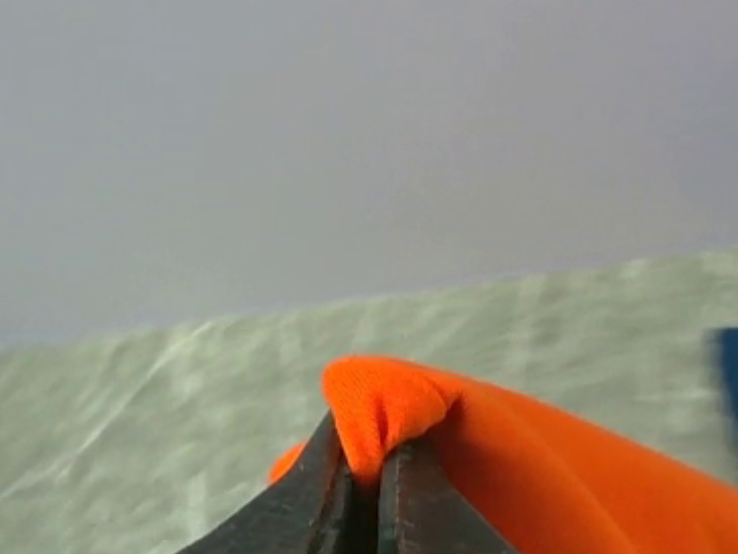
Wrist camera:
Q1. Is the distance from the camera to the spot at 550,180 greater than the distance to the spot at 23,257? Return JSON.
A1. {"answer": false}

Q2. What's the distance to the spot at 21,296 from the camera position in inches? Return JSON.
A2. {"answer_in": 31.2}

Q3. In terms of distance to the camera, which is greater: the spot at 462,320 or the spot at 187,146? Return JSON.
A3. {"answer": "spot at 462,320"}

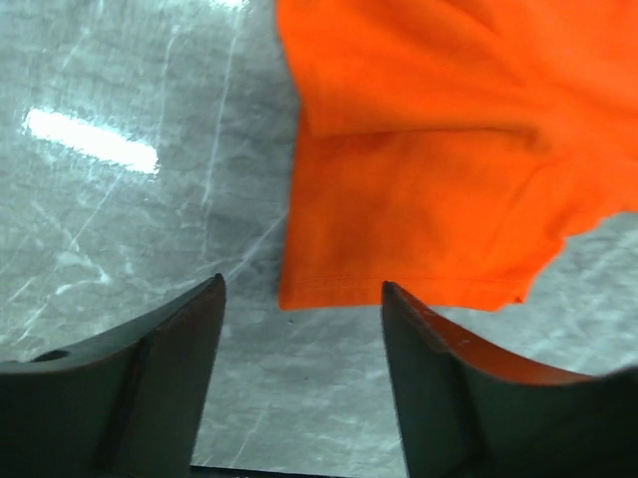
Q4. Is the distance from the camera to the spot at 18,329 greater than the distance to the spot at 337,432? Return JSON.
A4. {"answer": false}

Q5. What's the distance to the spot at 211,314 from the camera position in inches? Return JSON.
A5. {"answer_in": 5.2}

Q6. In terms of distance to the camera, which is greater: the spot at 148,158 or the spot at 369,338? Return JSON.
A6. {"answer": "spot at 369,338"}

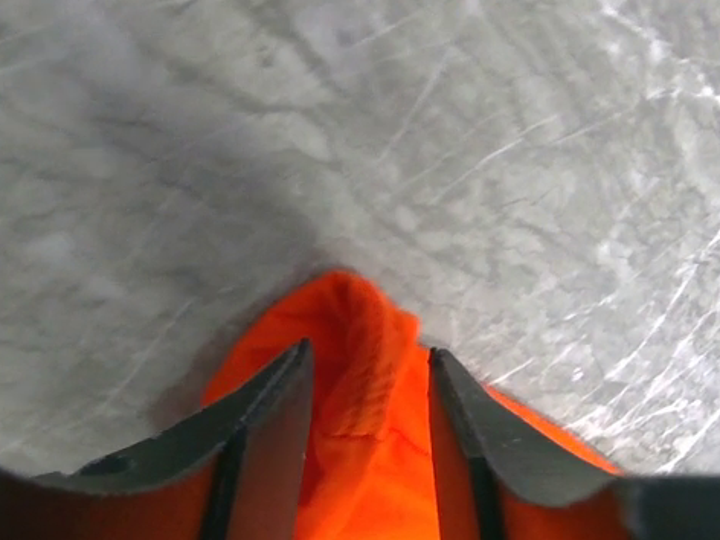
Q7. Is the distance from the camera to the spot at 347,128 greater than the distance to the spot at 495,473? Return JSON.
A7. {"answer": true}

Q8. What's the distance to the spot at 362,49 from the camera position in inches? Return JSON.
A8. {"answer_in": 5.8}

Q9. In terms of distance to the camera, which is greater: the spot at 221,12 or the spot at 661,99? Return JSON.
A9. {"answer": "spot at 661,99"}

